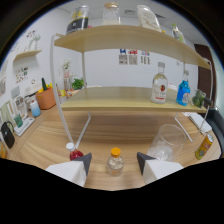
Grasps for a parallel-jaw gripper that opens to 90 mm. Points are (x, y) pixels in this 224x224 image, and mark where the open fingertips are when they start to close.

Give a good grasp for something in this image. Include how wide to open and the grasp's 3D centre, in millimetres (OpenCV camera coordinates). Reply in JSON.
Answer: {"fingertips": [[67, 157], [81, 150]], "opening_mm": 40, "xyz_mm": [-86, 95, 172]}

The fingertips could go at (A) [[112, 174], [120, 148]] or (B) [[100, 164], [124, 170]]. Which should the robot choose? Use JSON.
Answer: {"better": "A", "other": "slips"}

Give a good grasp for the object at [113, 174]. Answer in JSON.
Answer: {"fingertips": [[98, 160], [131, 164]]}

